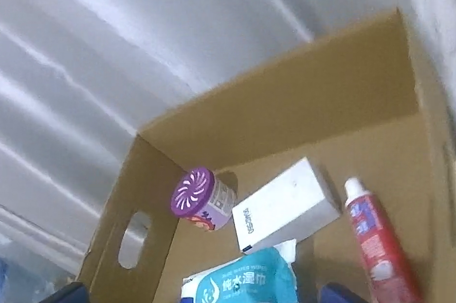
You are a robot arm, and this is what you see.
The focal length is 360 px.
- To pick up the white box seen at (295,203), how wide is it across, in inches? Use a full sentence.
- The real-world width of the white box seen at (295,203) is close to 2.7 inches.
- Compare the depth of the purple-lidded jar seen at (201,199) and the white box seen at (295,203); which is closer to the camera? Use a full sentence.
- The nearer to the camera, of the purple-lidded jar seen at (201,199) and the white box seen at (295,203), is the white box.
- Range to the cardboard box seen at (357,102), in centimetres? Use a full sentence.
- The distance between the lens and the cardboard box seen at (357,102) is 34.1 centimetres.
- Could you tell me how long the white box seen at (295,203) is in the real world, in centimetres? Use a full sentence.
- Taking its longest dimension, the white box seen at (295,203) measures about 10.4 centimetres.
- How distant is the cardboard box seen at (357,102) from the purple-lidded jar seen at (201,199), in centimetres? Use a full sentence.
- The direct distance between the purple-lidded jar seen at (201,199) and the cardboard box seen at (357,102) works out to 21.2 centimetres.
